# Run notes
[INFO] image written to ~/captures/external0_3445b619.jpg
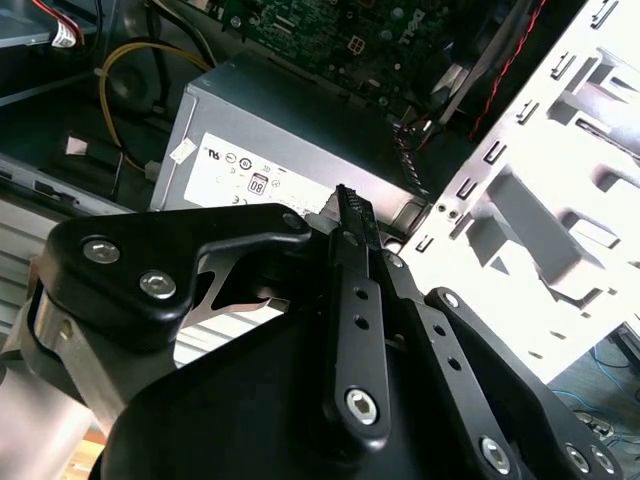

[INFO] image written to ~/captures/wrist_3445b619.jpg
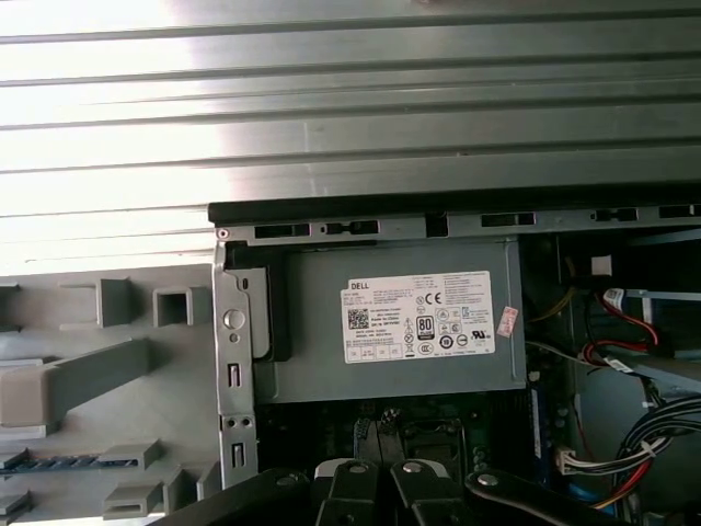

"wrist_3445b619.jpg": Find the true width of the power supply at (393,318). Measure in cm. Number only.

7.9

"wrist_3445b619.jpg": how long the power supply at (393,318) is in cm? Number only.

11.6

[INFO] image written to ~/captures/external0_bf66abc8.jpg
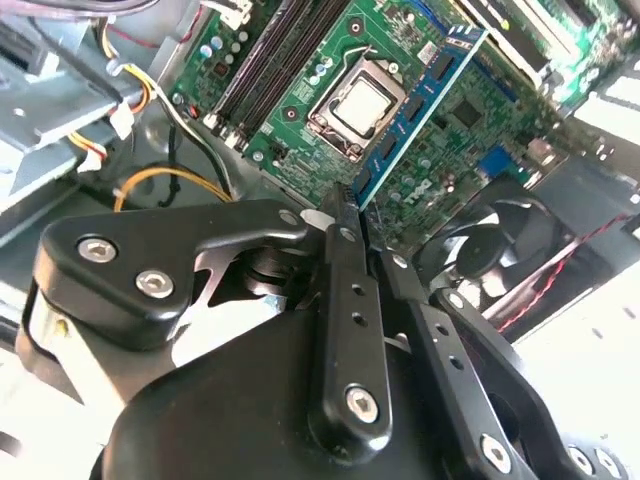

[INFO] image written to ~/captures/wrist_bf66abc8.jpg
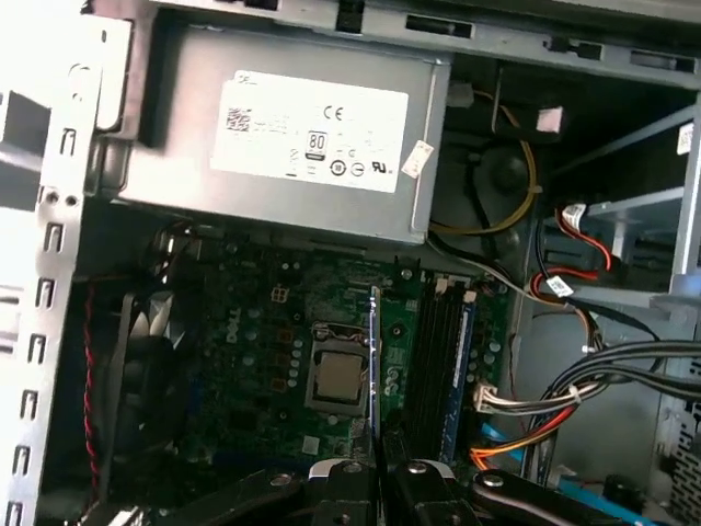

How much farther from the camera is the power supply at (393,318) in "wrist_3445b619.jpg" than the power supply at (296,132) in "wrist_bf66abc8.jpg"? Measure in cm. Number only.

4.0

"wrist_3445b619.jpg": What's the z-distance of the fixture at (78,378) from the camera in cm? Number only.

26.2

